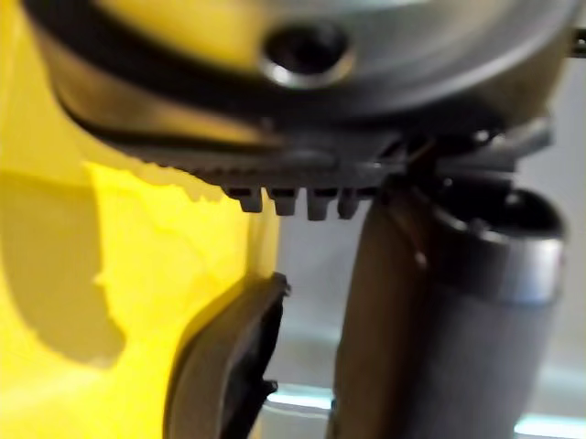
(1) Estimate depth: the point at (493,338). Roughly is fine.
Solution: approximately 4 cm
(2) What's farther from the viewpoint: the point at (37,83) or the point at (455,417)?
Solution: the point at (37,83)
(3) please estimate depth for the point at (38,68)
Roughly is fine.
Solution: approximately 9 cm
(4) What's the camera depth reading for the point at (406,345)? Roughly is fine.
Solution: approximately 5 cm
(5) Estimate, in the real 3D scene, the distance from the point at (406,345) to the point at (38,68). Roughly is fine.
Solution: approximately 14 cm
